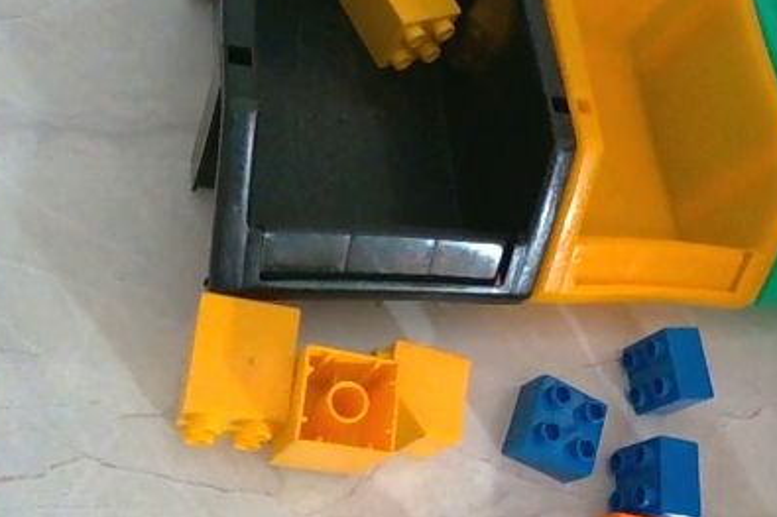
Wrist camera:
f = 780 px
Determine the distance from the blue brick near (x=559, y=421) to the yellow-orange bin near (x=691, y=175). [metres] 0.154
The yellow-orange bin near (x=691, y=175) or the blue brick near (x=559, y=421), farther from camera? yellow-orange bin
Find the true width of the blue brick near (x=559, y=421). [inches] 1.4
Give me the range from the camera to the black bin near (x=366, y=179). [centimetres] 32.1
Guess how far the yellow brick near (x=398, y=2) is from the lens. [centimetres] 32.0
